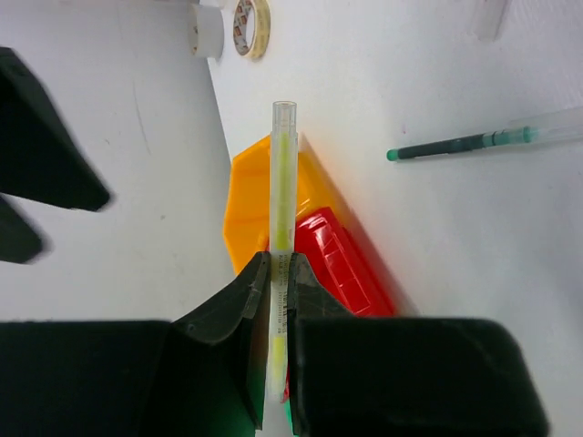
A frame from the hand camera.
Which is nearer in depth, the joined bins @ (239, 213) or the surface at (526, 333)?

The surface at (526, 333) is the nearer one.

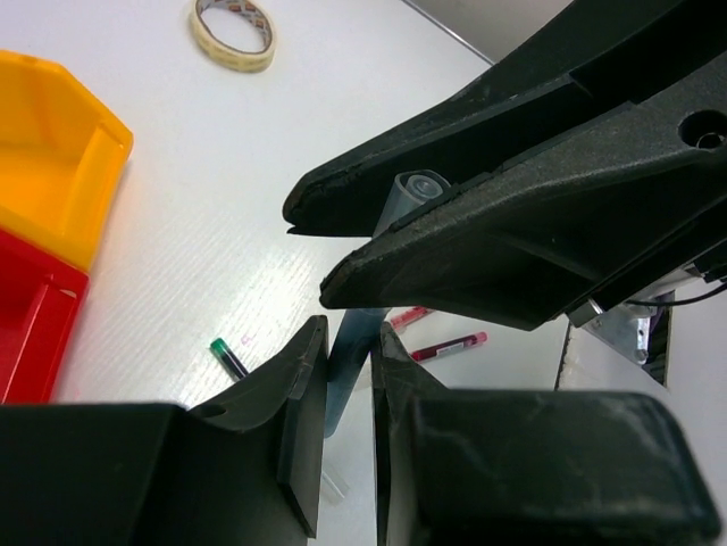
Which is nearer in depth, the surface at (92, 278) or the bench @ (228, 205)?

The surface at (92, 278) is the nearer one.

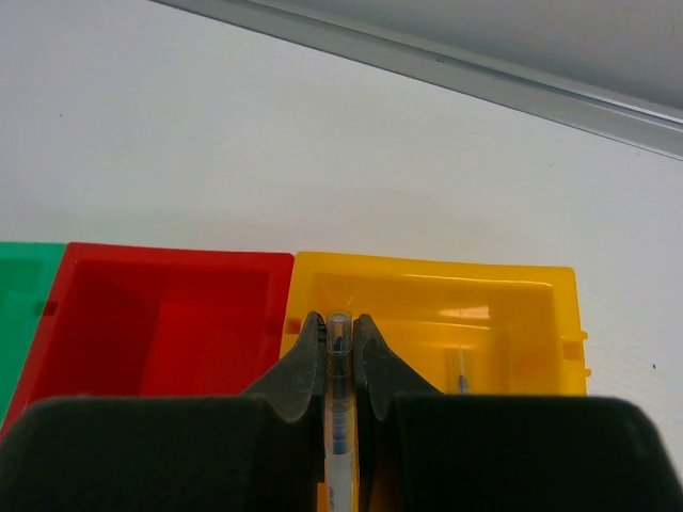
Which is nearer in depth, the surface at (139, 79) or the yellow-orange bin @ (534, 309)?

The yellow-orange bin @ (534, 309) is the nearer one.

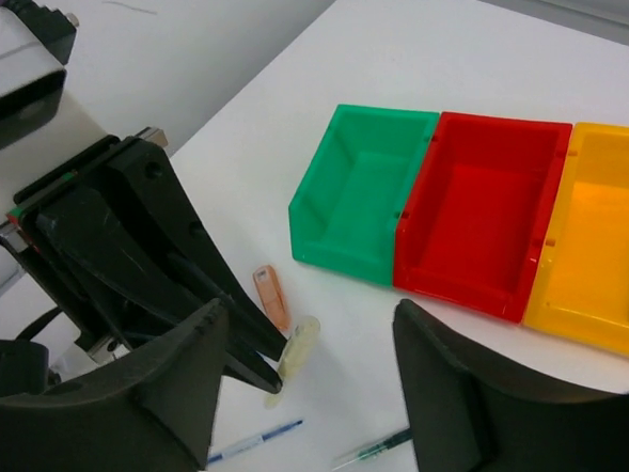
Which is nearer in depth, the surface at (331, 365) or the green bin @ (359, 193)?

The surface at (331, 365) is the nearer one.

